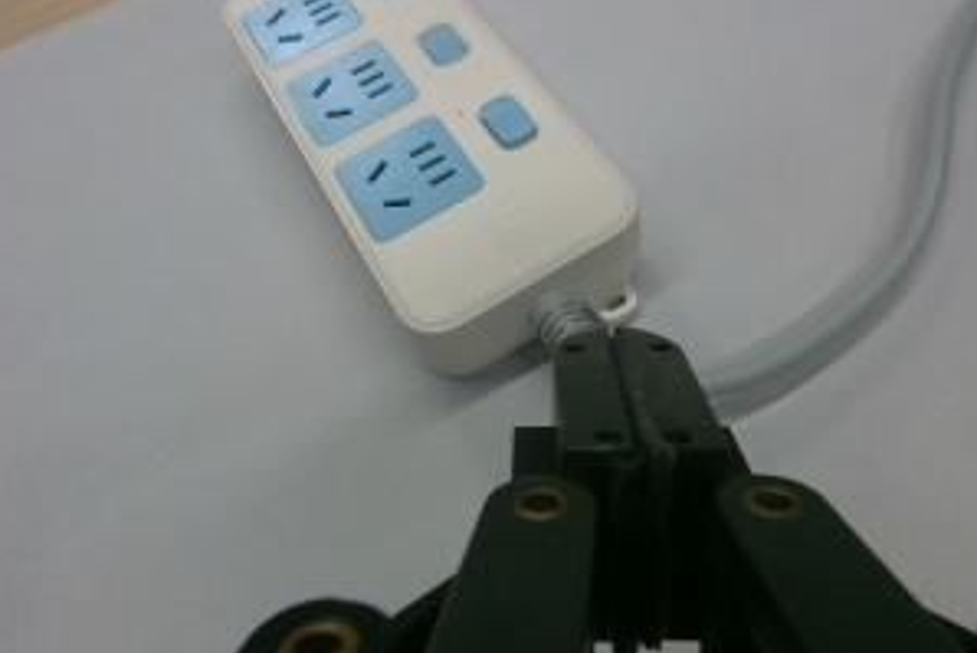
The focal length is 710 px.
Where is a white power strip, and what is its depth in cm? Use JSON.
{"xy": [483, 198], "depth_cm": 19.3}
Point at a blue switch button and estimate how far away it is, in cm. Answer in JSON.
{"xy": [509, 119], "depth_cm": 20.3}
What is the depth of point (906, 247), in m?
0.200
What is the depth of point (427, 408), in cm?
19.9
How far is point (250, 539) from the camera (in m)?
0.188
